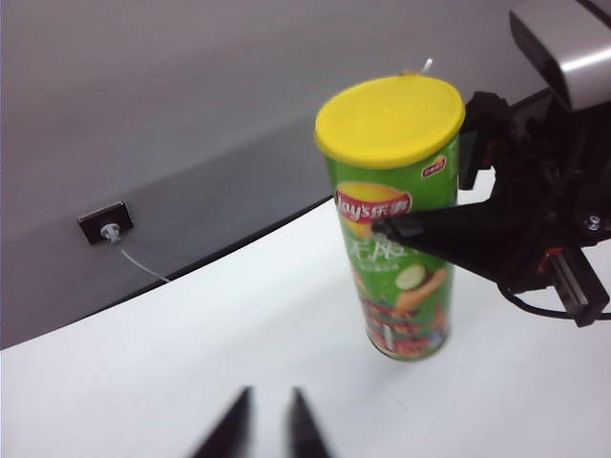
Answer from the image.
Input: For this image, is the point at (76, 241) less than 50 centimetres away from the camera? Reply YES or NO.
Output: NO
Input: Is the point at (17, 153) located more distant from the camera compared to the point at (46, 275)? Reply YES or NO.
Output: NO
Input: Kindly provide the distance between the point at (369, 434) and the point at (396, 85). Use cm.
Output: Roughly 31.3 centimetres in a straight line.
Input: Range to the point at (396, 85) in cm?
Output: About 25.0 centimetres from the camera.
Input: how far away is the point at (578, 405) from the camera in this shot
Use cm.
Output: Depth: 44.0 centimetres.
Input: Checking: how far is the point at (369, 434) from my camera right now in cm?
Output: Its depth is about 40.3 centimetres.
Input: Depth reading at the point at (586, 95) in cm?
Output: 18.3 centimetres.
